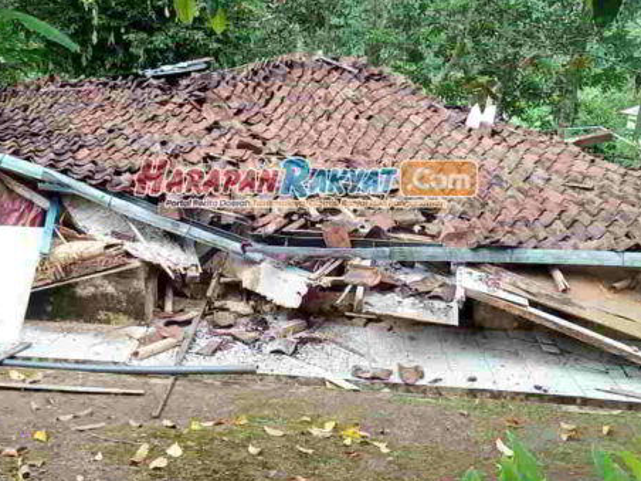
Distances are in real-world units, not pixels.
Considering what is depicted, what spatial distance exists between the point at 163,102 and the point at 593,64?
363 inches

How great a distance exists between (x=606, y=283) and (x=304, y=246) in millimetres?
2953

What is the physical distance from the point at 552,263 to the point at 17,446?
488 centimetres

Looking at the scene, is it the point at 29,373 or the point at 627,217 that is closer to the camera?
the point at 29,373

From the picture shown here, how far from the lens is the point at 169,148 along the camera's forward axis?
8150 mm

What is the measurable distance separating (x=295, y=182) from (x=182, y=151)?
4.56ft

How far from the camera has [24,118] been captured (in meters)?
9.38

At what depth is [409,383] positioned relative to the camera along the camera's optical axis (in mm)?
6444

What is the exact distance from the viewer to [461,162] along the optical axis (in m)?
8.17

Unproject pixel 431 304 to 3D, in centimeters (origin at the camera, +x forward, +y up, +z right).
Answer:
(693, -61, 107)

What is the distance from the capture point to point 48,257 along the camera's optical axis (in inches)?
283

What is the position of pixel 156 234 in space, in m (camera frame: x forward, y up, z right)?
(7.47, 0.06, -1.74)

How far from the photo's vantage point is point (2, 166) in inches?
288

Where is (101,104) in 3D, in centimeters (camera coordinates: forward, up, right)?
(1003, 195, -314)

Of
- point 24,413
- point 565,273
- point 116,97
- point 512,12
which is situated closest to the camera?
point 24,413

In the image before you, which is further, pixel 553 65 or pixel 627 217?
pixel 553 65

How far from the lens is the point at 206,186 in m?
7.58

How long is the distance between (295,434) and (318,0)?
11212mm

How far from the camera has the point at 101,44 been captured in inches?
544

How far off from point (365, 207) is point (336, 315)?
1180 mm

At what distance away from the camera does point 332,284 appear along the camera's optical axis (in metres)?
7.23

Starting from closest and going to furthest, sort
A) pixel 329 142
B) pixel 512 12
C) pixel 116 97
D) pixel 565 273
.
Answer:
pixel 565 273, pixel 329 142, pixel 116 97, pixel 512 12

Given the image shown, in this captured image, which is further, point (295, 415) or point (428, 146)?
point (428, 146)
